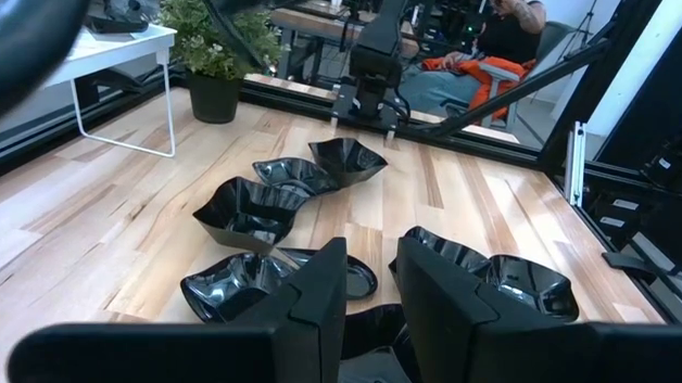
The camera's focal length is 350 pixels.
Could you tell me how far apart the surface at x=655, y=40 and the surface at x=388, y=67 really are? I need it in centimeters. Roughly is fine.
about 309 centimeters

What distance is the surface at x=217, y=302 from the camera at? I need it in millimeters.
about 270 millimeters

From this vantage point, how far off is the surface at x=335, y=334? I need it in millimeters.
about 75 millimeters

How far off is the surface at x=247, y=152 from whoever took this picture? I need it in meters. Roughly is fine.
about 0.51 meters

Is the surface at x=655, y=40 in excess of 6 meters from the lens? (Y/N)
N

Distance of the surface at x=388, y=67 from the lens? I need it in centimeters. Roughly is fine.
about 60 centimeters

